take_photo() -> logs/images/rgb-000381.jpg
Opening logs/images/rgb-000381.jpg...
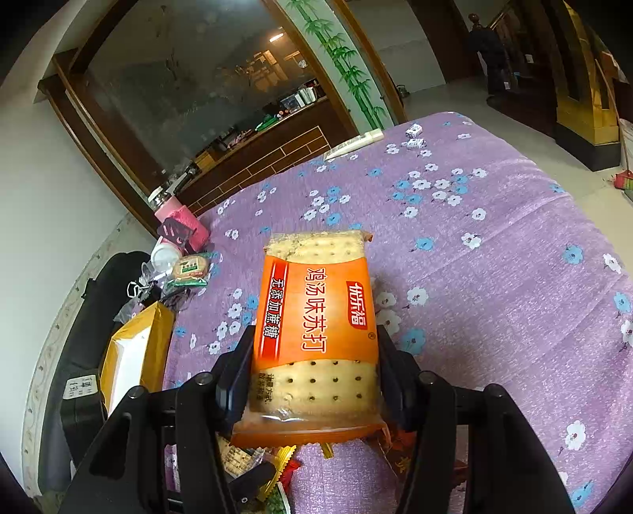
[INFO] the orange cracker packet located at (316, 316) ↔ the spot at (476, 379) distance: 0.129 m
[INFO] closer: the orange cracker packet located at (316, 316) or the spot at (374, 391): the spot at (374, 391)
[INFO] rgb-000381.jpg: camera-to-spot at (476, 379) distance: 0.130 m
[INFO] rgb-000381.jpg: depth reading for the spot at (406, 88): 3.018 m
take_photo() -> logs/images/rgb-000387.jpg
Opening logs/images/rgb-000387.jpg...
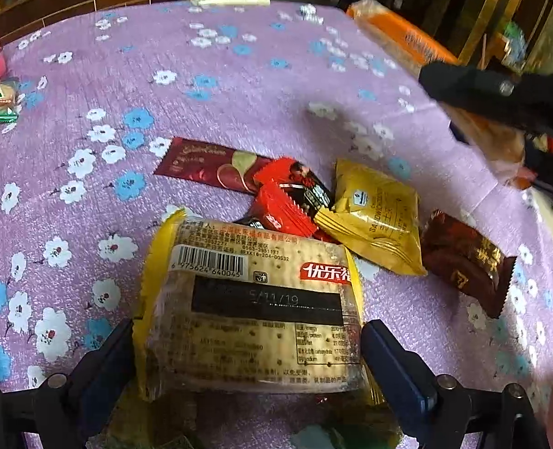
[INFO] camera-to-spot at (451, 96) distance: 0.087 m
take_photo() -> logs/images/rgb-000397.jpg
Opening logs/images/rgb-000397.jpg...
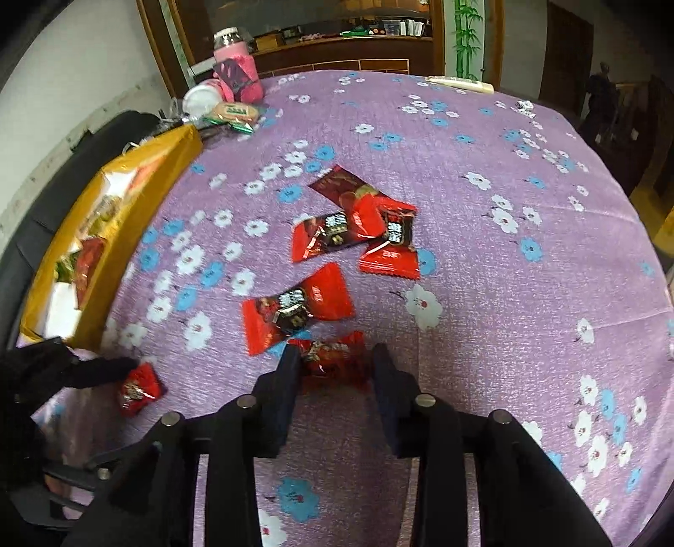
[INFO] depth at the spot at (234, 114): 0.312 m
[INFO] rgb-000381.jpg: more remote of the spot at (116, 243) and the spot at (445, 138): the spot at (116, 243)
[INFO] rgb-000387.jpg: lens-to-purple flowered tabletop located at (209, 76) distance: 0.239 m
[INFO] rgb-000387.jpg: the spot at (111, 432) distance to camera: 0.073 m
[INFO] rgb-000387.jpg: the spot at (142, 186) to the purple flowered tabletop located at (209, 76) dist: 0.145 m
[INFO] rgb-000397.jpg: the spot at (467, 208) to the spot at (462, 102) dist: 0.287 m
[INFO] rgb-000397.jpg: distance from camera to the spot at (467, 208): 0.180 m
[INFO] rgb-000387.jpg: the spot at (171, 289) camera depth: 0.095 m
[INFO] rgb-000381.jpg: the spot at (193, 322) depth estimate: 0.348 m
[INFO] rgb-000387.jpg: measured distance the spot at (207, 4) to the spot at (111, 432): 0.559 m
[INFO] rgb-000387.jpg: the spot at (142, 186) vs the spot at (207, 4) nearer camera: the spot at (142, 186)
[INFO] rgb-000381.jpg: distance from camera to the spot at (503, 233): 0.185 m
